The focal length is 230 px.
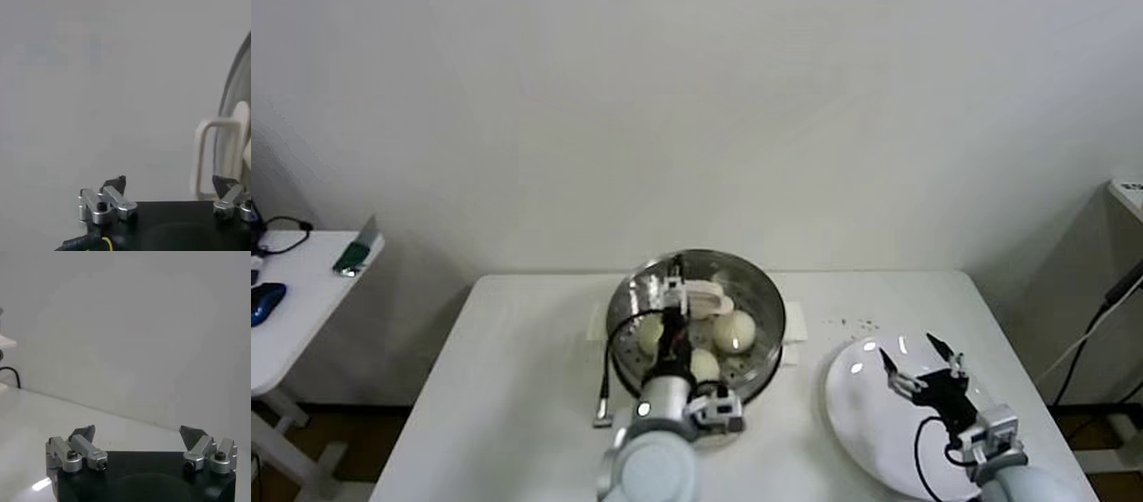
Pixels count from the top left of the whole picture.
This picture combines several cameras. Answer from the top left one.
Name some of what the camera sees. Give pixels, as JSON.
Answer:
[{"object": "handle", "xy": [220, 157]}]

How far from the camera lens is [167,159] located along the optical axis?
1.665ft

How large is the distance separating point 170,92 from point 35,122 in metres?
0.315

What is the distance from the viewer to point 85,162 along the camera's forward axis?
20.93 inches

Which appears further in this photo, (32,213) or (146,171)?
(32,213)

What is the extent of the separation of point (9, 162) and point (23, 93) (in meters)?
0.164

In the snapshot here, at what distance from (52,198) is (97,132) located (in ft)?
0.614

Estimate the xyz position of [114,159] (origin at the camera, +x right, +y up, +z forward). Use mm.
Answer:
(-22, -77, 522)

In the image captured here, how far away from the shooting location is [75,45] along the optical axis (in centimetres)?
52.2

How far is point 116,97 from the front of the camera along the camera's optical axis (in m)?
0.515

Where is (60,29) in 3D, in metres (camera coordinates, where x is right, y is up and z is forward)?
(-0.142, 0.214, 0.525)

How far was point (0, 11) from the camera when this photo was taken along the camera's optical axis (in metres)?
0.539

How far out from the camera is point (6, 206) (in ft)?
1.843

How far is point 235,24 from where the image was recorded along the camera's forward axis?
1.548ft

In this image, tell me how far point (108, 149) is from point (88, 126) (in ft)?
0.226

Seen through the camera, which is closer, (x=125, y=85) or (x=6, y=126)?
(x=125, y=85)

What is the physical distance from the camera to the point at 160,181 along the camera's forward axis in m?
0.512
